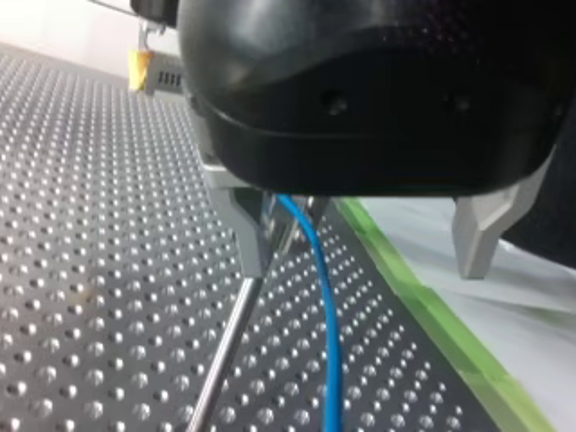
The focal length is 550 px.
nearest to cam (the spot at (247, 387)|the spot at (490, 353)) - the spot at (247, 387)
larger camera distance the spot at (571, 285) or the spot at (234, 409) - the spot at (571, 285)
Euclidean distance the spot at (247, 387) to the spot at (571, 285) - 0.558 m
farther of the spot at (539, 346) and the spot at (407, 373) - the spot at (539, 346)
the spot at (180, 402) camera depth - 0.258 m
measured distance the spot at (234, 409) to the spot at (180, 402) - 0.026 m
